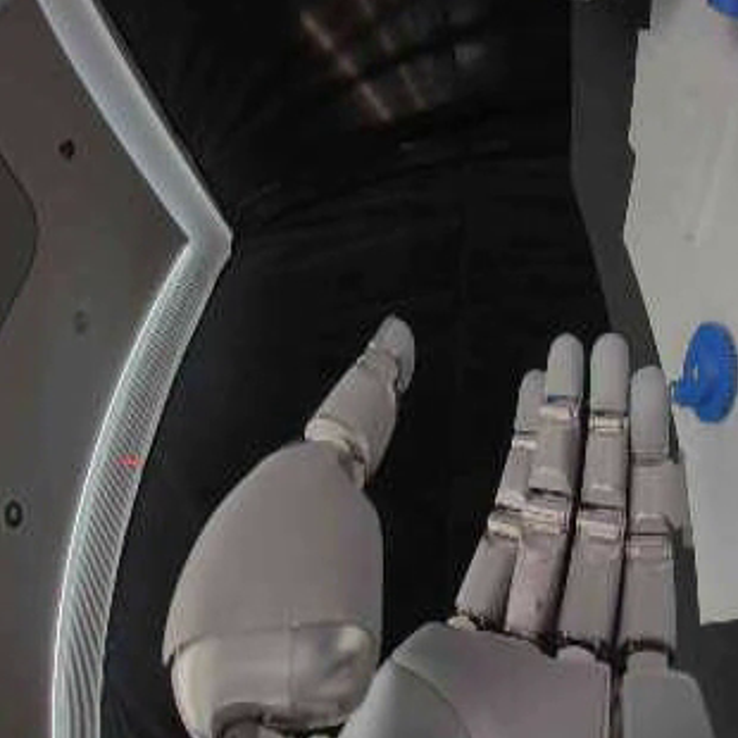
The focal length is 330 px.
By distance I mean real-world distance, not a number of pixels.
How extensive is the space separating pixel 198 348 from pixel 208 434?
42.9 cm

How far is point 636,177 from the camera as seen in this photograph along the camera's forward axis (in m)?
0.268

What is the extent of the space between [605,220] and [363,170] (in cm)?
113.1

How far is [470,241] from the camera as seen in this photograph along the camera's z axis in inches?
38.89

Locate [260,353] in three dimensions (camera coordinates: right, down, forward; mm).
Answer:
(-411, -55, 1220)

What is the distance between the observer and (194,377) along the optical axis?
1.398 metres

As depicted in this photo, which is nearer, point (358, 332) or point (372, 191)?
point (358, 332)

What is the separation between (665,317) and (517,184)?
0.949m

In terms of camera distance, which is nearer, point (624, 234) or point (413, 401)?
point (624, 234)

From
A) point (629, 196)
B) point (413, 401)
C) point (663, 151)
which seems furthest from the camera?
point (413, 401)

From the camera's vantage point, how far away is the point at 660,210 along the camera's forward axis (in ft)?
0.733

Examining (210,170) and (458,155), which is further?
(210,170)

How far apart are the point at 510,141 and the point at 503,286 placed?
0.554m

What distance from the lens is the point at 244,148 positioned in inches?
55.21

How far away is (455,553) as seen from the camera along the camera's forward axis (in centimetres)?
64.5

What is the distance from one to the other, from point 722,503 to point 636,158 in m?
0.307

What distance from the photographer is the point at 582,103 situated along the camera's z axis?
0.419 metres

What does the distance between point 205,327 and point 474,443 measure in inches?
53.08

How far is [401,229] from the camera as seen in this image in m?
1.148

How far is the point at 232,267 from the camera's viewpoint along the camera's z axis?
1.626 meters

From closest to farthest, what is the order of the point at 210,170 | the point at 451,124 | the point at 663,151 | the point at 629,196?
the point at 663,151 → the point at 629,196 → the point at 451,124 → the point at 210,170

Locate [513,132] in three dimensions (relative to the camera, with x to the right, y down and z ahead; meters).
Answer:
(0.486, -0.728, 1.025)

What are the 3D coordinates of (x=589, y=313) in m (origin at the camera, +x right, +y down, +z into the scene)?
(0.565, -0.141, 0.720)
